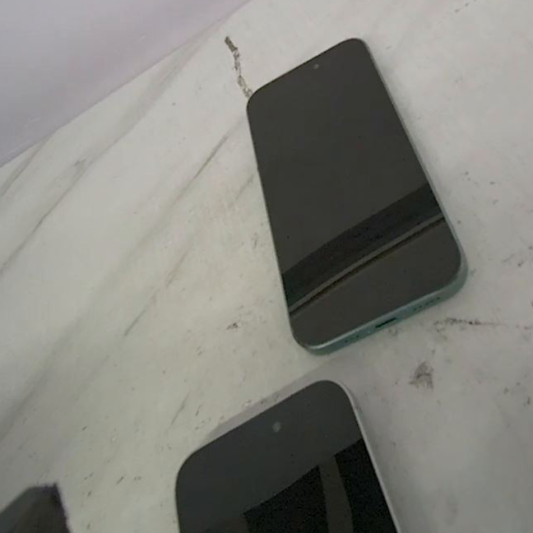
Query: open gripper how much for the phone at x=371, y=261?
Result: About 7.1 centimetres across.
